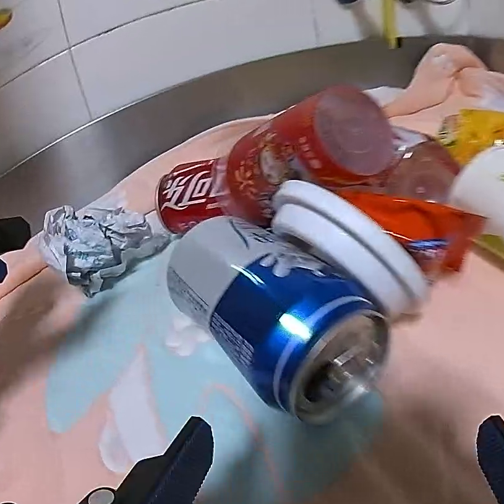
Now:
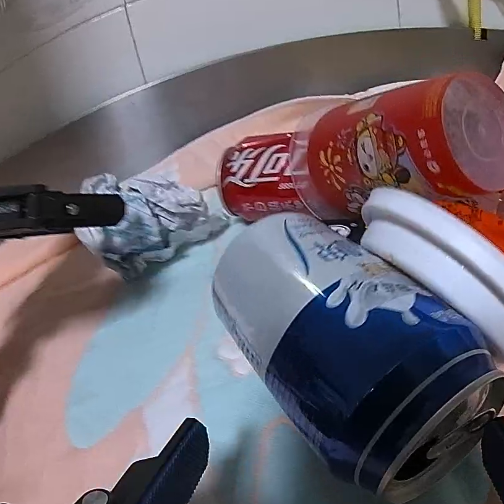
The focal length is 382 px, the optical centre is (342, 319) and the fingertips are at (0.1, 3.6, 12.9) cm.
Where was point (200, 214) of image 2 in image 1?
[144, 234]
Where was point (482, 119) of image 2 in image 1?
[354, 122]
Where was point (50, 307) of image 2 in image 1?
[20, 327]
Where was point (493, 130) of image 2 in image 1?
[365, 130]
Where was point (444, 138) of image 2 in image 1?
[320, 140]
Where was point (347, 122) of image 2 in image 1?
[253, 143]
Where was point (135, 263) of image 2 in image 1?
[93, 279]
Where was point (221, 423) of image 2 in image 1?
[170, 393]
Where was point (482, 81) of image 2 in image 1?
[353, 90]
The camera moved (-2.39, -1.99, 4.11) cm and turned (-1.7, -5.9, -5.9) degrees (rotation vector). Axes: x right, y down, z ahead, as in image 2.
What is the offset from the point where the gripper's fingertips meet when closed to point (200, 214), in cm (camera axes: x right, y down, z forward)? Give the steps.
Match in image 1: (144, 234)
Lens distortion: too large to triangulate
Estimated depth ≈ 23.7 cm
Right of the camera ≈ -9.6 cm
Down from the camera ≈ -7.0 cm
From the fingertips = (right, down, depth) - fingertips = (-9.6, -7.0, 23.7) - (0.1, 3.6, 12.9) = (-9.7, -10.6, 10.8) cm
If I closed now, would that point be between the fingertips? no
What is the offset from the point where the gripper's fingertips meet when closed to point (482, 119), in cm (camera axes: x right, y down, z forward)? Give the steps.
Match in image 1: (354, 122)
Lens distortion: too large to triangulate
Estimated depth ≈ 13.8 cm
Right of the camera ≈ 5.9 cm
Down from the camera ≈ -8.5 cm
From the fingertips = (right, down, depth) - fingertips = (5.9, -8.5, 13.8) - (0.1, 3.6, 12.9) = (5.8, -12.1, 0.9) cm
If I closed now, would that point be between the fingertips? no
